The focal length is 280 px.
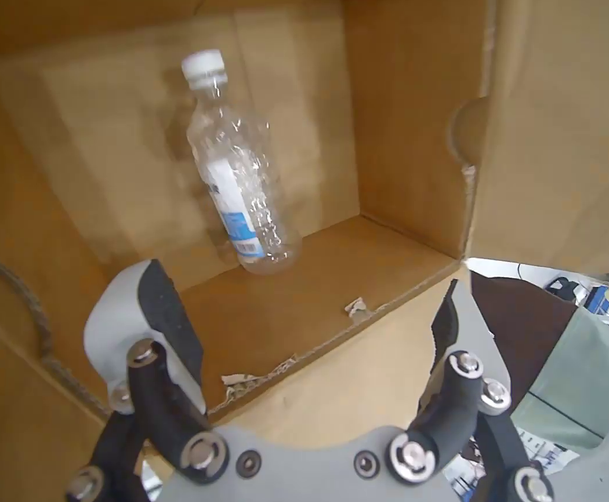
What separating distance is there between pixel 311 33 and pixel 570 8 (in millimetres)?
205

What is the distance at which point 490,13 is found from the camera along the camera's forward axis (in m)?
0.174

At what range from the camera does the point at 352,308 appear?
0.754ft

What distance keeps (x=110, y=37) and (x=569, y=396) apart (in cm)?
105.6

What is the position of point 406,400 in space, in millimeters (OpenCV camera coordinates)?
(92, 135, 237)

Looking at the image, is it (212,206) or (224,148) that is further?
(212,206)

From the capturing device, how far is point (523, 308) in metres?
0.780

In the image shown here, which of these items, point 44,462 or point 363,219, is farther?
point 363,219

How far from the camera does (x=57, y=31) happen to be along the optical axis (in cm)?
16.1

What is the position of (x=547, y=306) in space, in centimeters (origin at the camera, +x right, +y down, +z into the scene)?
(69.7, 15.8, 73.9)

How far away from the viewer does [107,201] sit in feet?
0.774

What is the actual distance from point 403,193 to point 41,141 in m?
0.316

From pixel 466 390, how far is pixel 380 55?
292 mm

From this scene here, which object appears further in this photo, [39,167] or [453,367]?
[39,167]

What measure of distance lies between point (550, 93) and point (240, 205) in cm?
23.5

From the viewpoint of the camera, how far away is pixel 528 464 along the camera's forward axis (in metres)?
0.064

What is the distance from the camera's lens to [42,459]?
0.287 ft

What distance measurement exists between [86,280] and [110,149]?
107 mm

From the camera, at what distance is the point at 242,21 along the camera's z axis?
0.783ft

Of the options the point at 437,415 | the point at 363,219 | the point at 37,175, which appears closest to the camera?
the point at 437,415

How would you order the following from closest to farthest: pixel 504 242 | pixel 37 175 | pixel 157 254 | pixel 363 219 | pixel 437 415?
pixel 437 415 → pixel 37 175 → pixel 504 242 → pixel 157 254 → pixel 363 219

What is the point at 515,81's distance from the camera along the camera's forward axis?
18.5cm

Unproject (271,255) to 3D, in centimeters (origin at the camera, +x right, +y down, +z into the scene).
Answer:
(-3.1, 0.4, 26.0)
